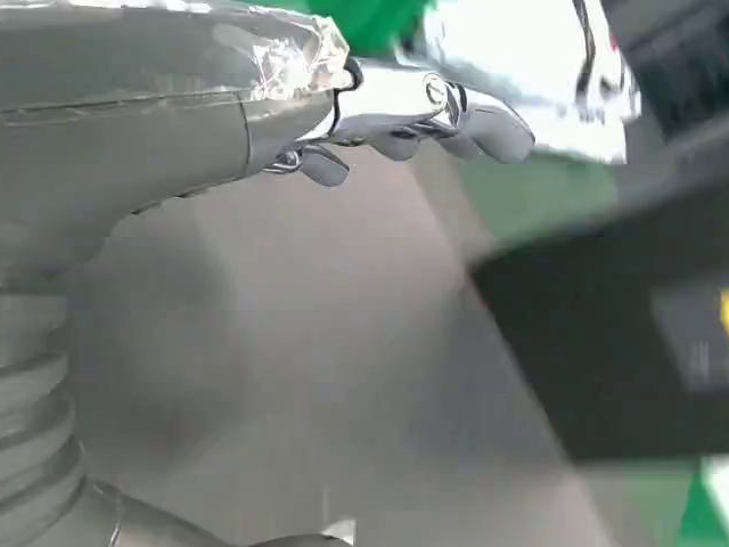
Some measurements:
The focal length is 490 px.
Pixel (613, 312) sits 0.24 m from the camera.
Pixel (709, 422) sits 0.23 m from the camera.
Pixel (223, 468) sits 0.17 m from the camera.
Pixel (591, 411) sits 0.27 m from the camera.
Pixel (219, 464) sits 0.17 m from the camera.
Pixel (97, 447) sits 0.15 m from the camera.
